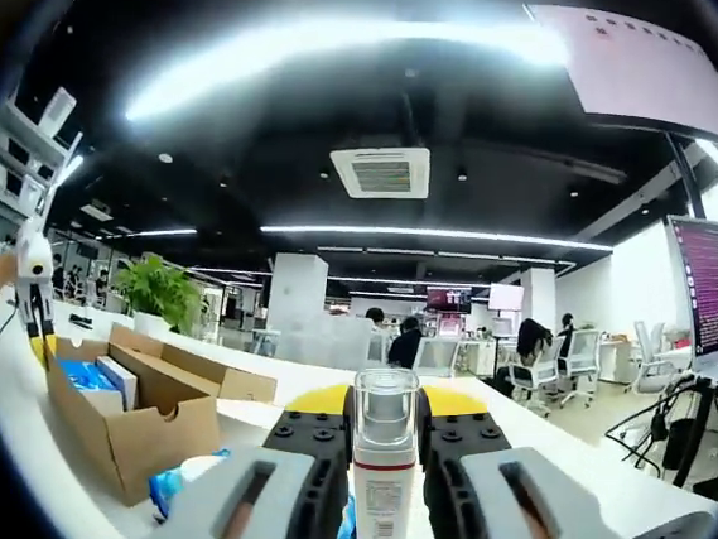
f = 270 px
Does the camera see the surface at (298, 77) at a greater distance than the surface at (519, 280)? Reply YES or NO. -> NO
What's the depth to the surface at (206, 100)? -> About 183 centimetres
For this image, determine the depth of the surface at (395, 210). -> About 360 centimetres
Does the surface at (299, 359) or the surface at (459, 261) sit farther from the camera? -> The surface at (459, 261)
